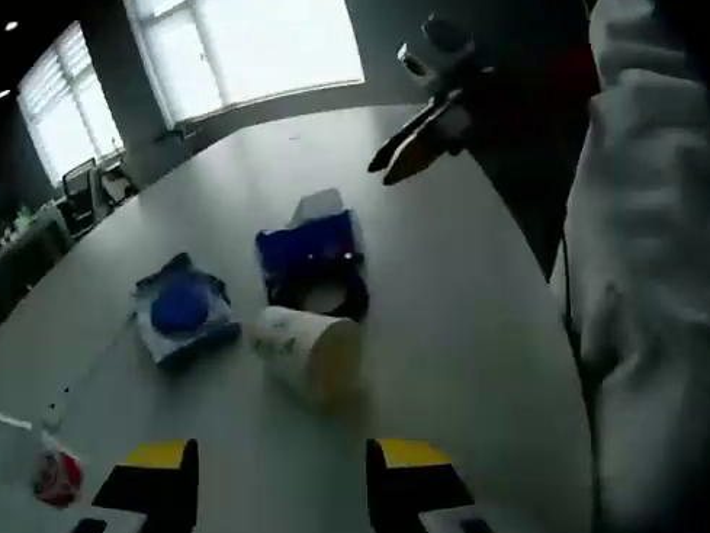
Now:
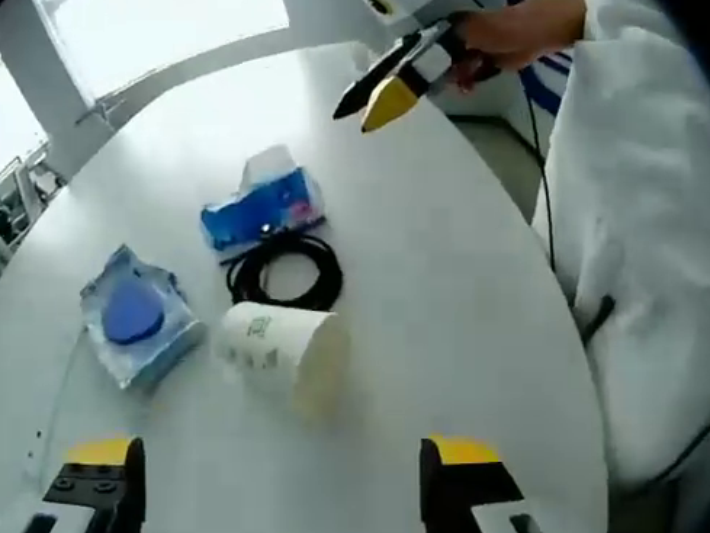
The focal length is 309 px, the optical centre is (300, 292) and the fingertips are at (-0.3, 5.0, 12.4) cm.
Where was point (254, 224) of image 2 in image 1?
[301, 252]
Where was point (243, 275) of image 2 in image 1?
[283, 291]
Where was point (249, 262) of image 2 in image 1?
[290, 281]
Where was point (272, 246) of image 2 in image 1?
[313, 271]
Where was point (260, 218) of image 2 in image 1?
[306, 248]
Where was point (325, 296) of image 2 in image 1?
[352, 314]
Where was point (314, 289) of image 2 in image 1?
[342, 307]
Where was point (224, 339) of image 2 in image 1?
[253, 332]
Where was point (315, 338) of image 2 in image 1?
[328, 336]
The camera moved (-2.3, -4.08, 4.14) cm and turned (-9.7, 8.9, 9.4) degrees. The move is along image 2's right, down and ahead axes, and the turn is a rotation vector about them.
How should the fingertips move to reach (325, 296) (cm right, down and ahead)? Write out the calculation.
Same point in image 1: (352, 314)
Lens distortion: small
Without the rotation = (352, 314) rotated by (9.7, -8.9, -9.4) degrees = (302, 257)
Parallax in y = 257 - 296 = -39 px
Pixels from centre = 257 - 292 = -35 px
Depth = (focal length × move down - pixels from centre × move ahead) / parallax = (309 × (-4.08) - (-35) × 4.14) / (-39) = (-1260.72 - (-144.9)) / (-39) = -1115.82 / (-39) = 28.6 cm
Right of the camera = (x - centre x) × depth / focal length = (325 - 300) × 28.6 / 309 = 2.3 cm
Down from the camera = (y - centre y) × depth / focal length = (296 - 292) × 28.6 / 309 = 0.4 cm
From the fingertips = (right, down, depth) - fingertips = (2.3, 0.4, 28.6) - (-0.3, 5.0, 12.4) = (2.6, -4.6, 16.2) cm
If I closed now, would that point be between the fingertips? no
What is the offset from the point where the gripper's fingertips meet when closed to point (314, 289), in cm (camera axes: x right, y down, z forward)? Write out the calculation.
Same point in image 1: (342, 307)
Lens distortion: small
Without the rotation = (342, 307) rotated by (9.7, -8.9, -9.4) degrees = (292, 252)
Parallax in y = 252 - 289 = -37 px
Pixels from centre = 252 - 292 = -40 px
Depth = (focal length × move down - pixels from centre × move ahead) / parallax = (309 × (-4.08) - (-40) × 4.14) / (-37) = (-1260.72 - (-165.6)) / (-37) = -1095.12 / (-37) = 29.6 cm
Right of the camera = (x - centre x) × depth / focal length = (314 - 300) × 29.6 / 309 = 1.3 cm
Down from the camera = (y - centre y) × depth / focal length = (289 - 292) × 29.6 / 309 = -0.3 cm
From the fingertips = (right, down, depth) - fingertips = (1.3, -0.3, 29.6) - (-0.3, 5.0, 12.4) = (1.6, -5.3, 17.2) cm
If I closed now, would that point be between the fingertips? no
